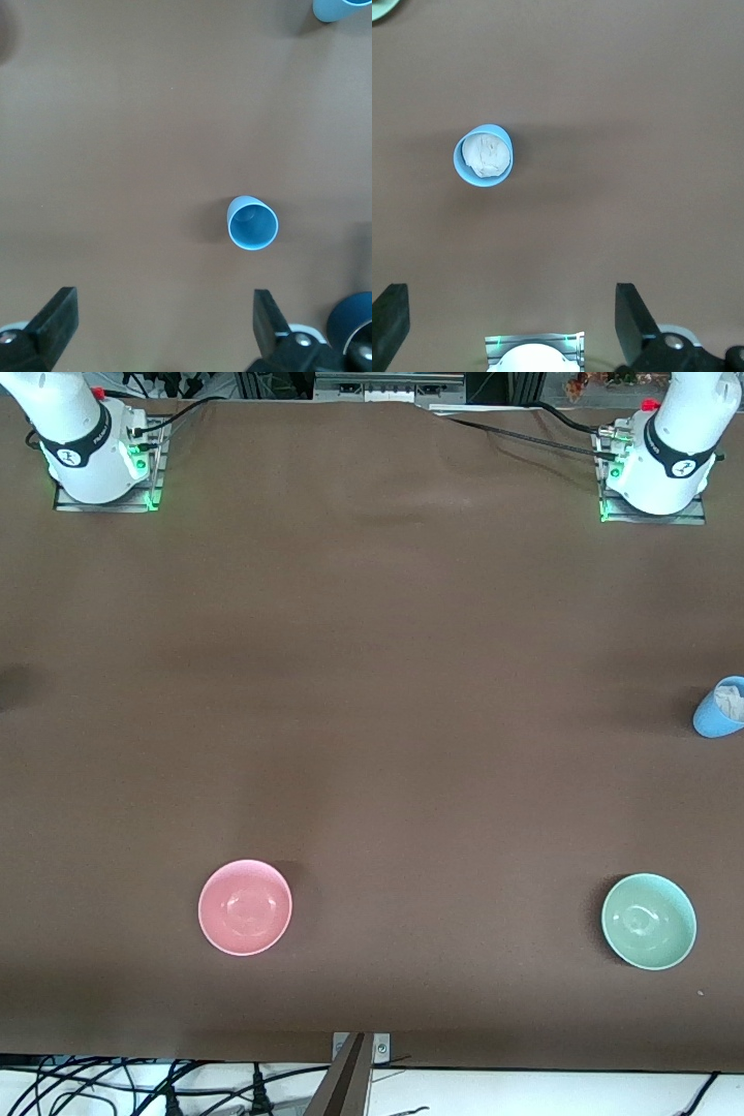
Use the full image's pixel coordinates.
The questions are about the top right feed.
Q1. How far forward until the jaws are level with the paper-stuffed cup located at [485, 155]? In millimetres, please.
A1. About 352 millimeters, forward only.

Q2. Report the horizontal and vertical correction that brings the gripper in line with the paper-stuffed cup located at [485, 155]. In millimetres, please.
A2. The move is 64 millimeters to the left and 35 millimeters up.

